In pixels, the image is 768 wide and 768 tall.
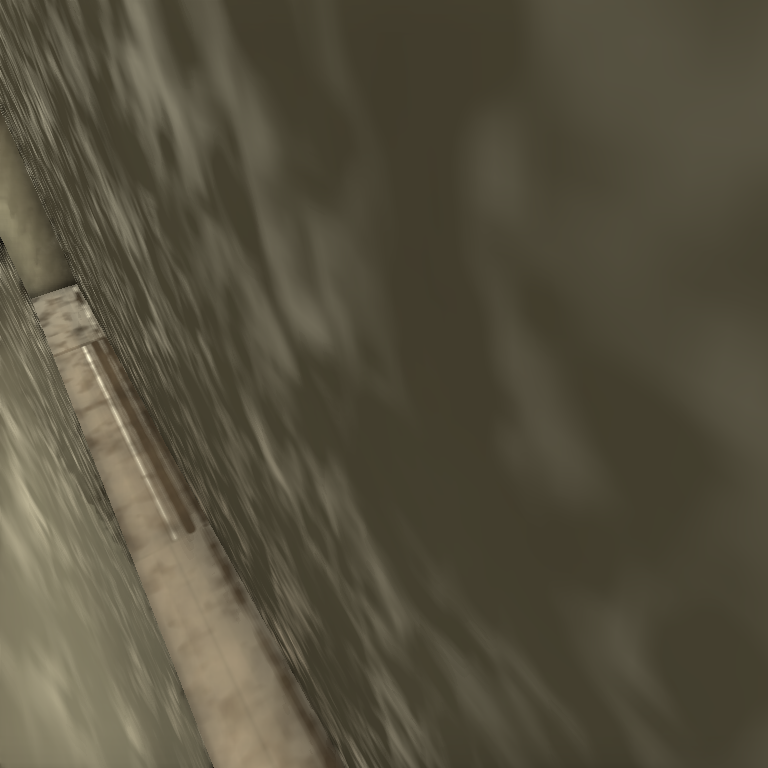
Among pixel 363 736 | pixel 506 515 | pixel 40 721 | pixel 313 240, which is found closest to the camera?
pixel 506 515

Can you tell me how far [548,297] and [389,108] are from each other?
38 mm

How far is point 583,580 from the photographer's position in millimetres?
104

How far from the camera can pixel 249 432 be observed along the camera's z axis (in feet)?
1.03

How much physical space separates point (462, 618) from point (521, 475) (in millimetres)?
67

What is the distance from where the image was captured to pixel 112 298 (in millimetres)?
728

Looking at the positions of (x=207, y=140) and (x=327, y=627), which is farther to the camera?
(x=327, y=627)

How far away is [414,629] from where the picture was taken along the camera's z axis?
0.20m

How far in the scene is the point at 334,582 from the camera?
282 mm

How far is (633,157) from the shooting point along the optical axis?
0.06 m

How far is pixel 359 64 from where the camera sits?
0.10m

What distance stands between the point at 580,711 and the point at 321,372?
10.0cm

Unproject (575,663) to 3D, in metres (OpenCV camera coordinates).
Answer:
(0.034, 0.050, 0.118)

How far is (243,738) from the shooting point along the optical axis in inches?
24.38

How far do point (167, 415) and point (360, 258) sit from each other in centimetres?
64.4

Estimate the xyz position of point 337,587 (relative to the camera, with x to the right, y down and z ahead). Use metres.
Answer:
(-0.020, 0.087, 0.280)

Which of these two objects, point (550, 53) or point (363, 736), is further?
point (363, 736)

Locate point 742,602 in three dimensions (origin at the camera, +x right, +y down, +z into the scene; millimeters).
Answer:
(41, 25, 75)

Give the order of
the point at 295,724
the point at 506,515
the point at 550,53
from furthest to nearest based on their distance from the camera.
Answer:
1. the point at 295,724
2. the point at 506,515
3. the point at 550,53

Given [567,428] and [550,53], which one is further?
[567,428]

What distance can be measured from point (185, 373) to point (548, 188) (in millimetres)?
390

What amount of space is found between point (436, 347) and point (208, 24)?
9.3cm

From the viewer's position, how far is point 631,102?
61 millimetres
